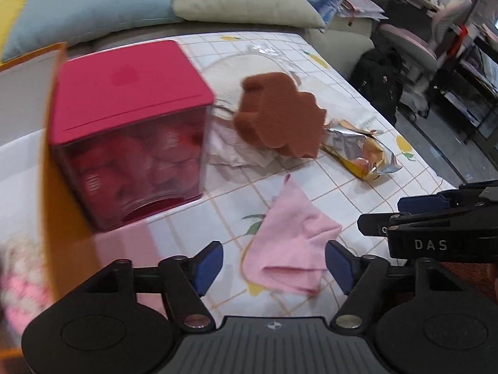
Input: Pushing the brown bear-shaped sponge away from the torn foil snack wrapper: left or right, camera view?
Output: Left
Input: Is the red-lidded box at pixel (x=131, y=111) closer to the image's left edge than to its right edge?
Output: Yes
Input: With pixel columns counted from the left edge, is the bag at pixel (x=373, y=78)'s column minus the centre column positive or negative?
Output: Positive
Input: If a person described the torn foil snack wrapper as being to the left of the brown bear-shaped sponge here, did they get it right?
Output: No
